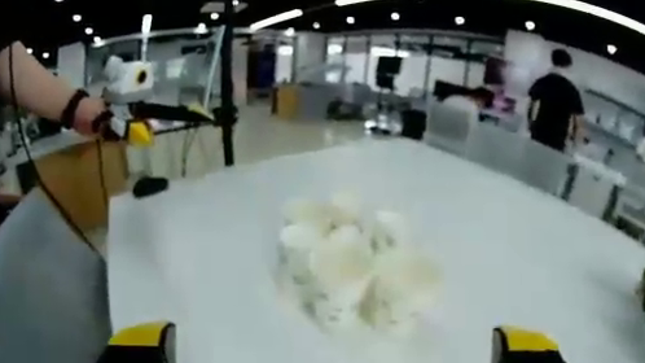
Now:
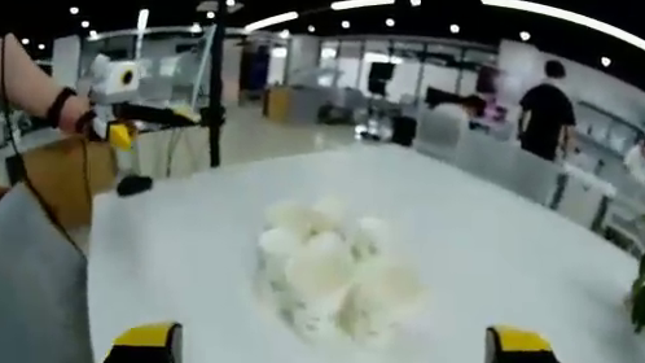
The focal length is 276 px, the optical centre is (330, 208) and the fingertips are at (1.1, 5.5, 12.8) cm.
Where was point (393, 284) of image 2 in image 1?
[412, 274]
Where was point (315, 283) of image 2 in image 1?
[337, 274]
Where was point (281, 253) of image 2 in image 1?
[303, 247]
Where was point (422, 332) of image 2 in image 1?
[438, 323]
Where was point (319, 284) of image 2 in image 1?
[340, 275]
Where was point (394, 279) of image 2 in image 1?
[412, 270]
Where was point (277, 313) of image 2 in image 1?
[299, 306]
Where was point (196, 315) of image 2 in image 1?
[214, 312]
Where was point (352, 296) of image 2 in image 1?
[373, 286]
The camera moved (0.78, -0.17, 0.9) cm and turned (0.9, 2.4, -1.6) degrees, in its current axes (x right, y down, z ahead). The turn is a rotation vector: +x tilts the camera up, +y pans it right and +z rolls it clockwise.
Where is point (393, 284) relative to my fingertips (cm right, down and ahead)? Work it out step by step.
Match in image 1: (412, 274)
Lens distortion: small
Without the rotation = (412, 274) rotated by (-0.9, -2.4, 1.6) degrees = (398, 280)
Shift in x = 398 - 393 = 5 px, too small to triangulate
Depth by eye ≈ 26.3 cm
Right of the camera ≈ 6.3 cm
Down from the camera ≈ 7.6 cm
Offset = (right, down, depth) - fingertips = (6.3, 7.6, 26.3) - (1.1, 5.5, 12.8) = (5.2, 2.1, 13.5) cm
Between the fingers? no
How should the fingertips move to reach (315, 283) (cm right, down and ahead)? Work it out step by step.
Match in image 1: (337, 274)
Lens distortion: small
Without the rotation = (337, 274) rotated by (-0.9, -2.4, 1.6) degrees = (324, 279)
Shift in x = 324 - 315 = 9 px, too small to triangulate
Depth by eye ≈ 26.0 cm
Right of the camera ≈ -1.5 cm
Down from the camera ≈ 7.3 cm
Offset = (right, down, depth) - fingertips = (-1.5, 7.3, 26.0) - (1.1, 5.5, 12.8) = (-2.6, 1.8, 13.2) cm
Between the fingers? no
